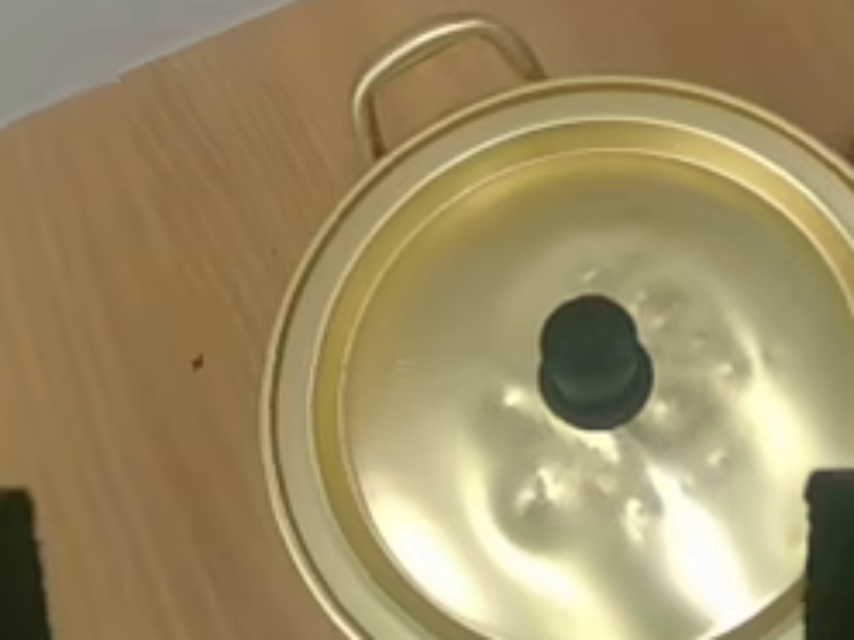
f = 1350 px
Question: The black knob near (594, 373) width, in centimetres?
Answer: 2.5 centimetres

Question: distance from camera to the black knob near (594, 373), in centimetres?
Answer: 30.5 centimetres

